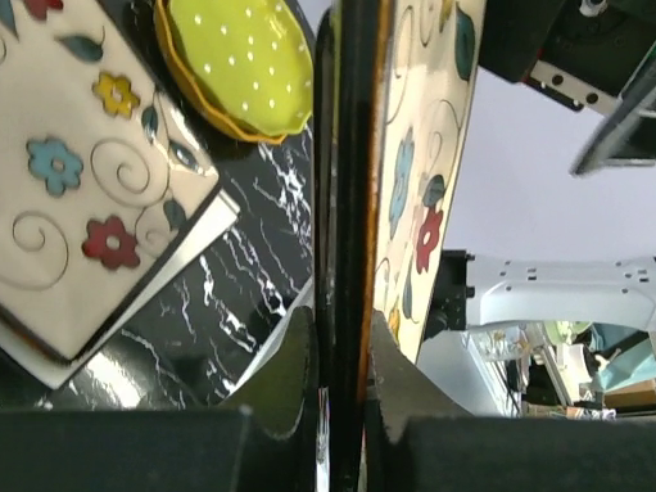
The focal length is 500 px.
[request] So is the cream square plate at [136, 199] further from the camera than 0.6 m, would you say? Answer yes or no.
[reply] No.
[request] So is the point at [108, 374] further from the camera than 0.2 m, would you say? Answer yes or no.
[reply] Yes.
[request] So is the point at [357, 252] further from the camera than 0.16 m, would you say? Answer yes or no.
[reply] No.
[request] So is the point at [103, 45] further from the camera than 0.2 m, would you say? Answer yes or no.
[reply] Yes.
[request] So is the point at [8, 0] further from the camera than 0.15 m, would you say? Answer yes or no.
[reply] Yes.
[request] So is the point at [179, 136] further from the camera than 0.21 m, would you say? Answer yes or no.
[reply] Yes.
